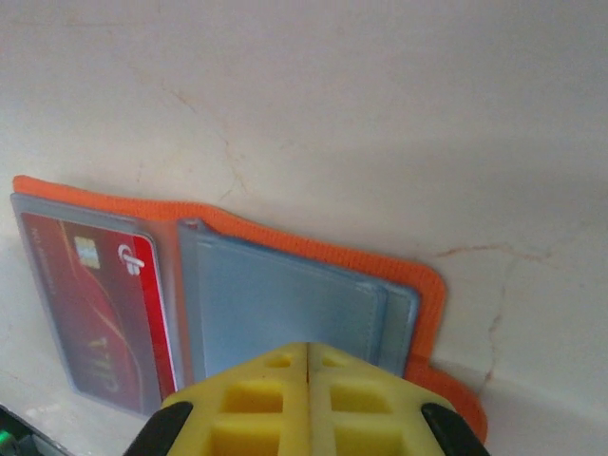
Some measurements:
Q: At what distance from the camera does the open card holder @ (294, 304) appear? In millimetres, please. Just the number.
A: 102
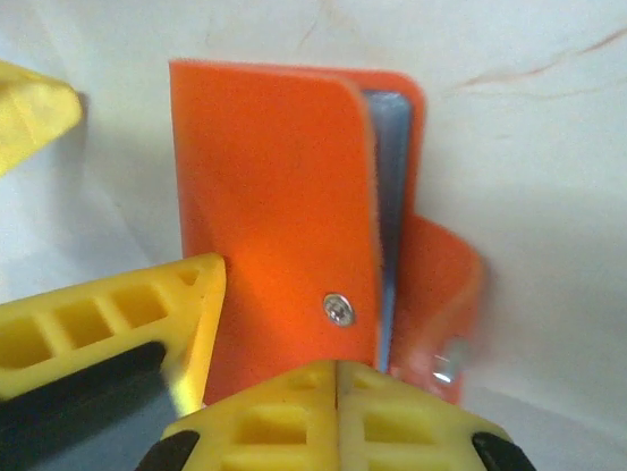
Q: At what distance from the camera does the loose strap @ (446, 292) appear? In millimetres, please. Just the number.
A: 101
